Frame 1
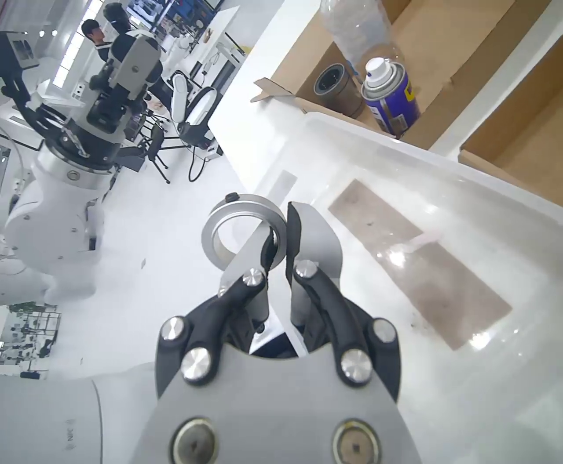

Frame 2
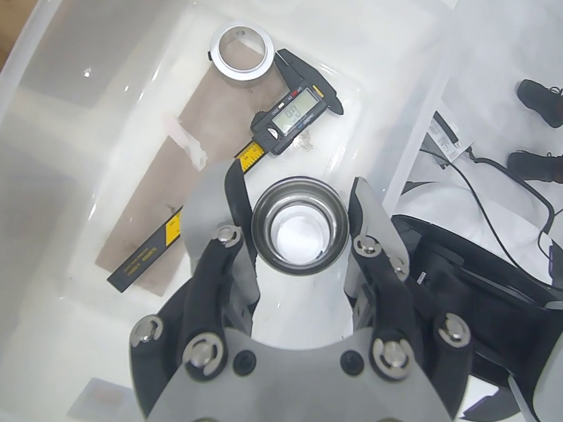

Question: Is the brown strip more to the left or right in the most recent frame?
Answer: left

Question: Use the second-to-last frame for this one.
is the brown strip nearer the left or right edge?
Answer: right

